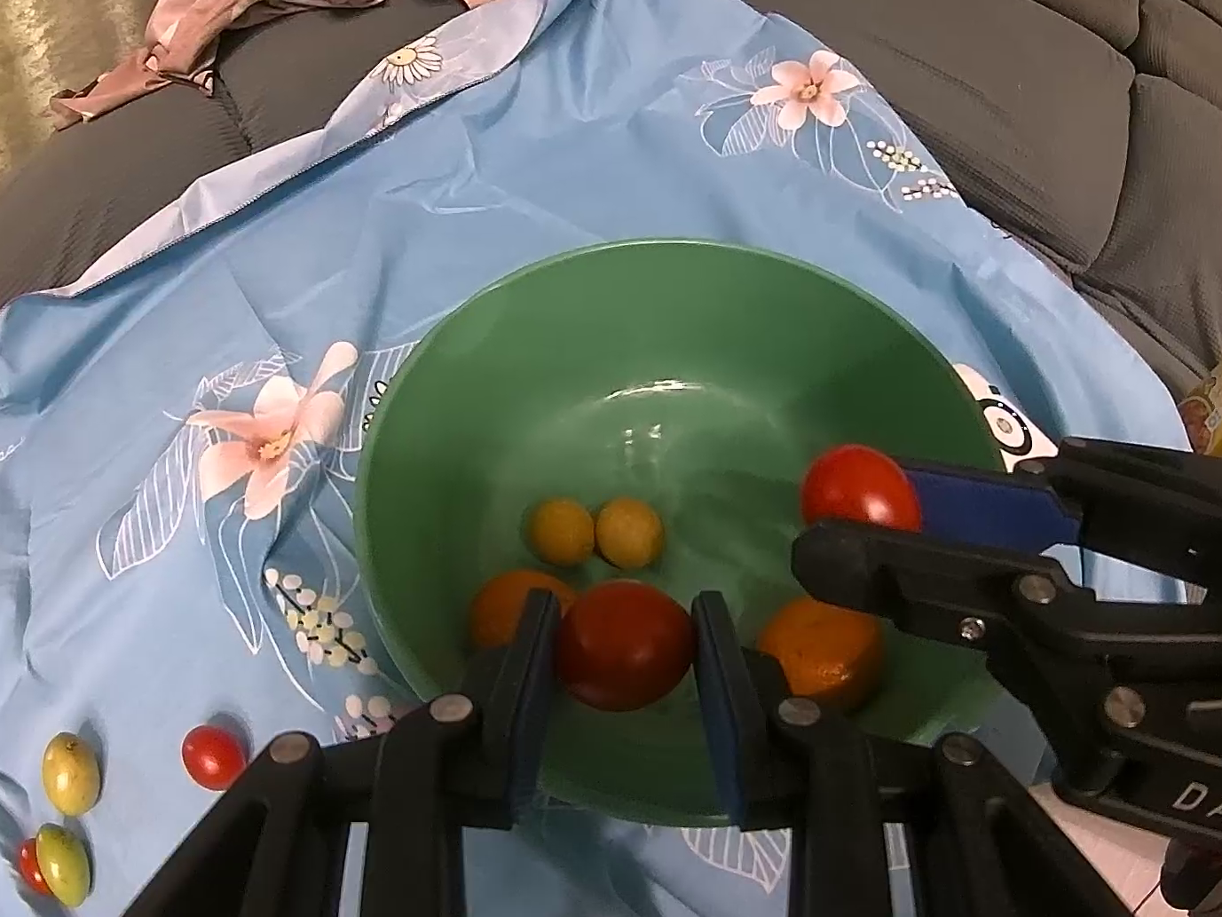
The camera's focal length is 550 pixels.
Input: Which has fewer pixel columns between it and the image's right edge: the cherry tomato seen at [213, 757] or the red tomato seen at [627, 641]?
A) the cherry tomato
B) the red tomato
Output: B
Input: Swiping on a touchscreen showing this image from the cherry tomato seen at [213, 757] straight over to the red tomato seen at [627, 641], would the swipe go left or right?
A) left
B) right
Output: B
